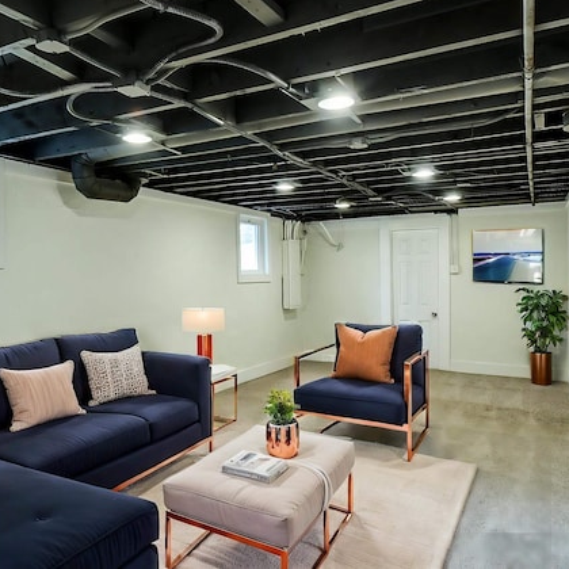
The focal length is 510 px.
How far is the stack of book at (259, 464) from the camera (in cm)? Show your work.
Edges: (225, 460), (283, 473)
Real size ≈ 28.6 cm
Size in pixels = √((283 - 225)² + (473 - 460)²) = 59 px
Depth = focal length × real size / size in pixels = 510 × 28.6 / 59 = 247.2 cm
